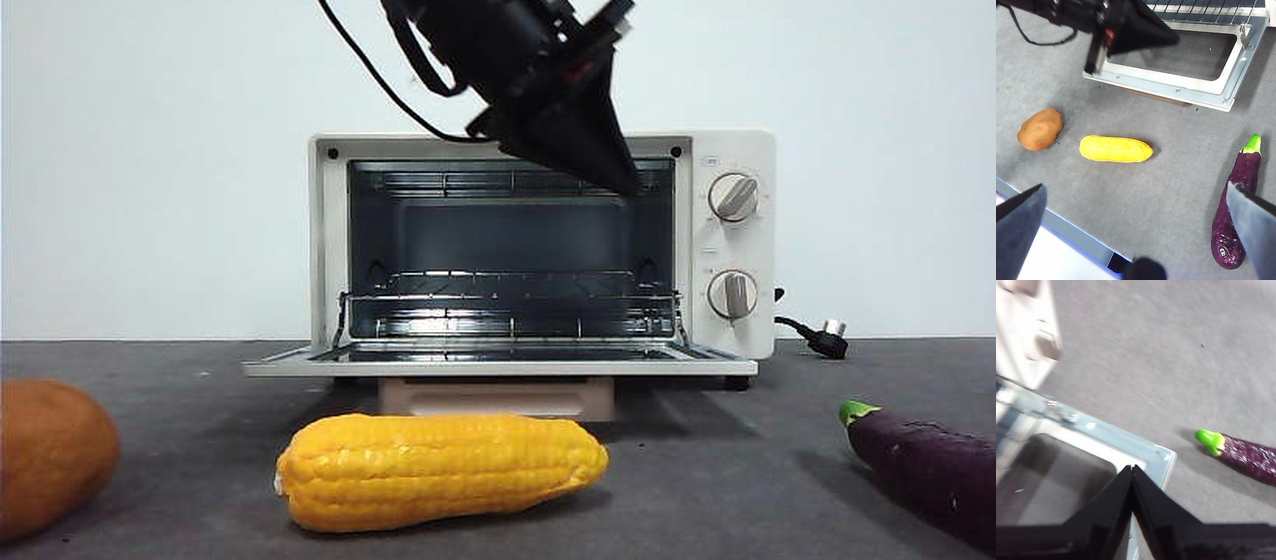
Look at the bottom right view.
For the next grasp on the dark purple eggplant at <1273, 462>, shift left or shift right?
right
With 200 mm more along my pointing direction, would I still be short of the dark purple eggplant at <1273, 462>?
no
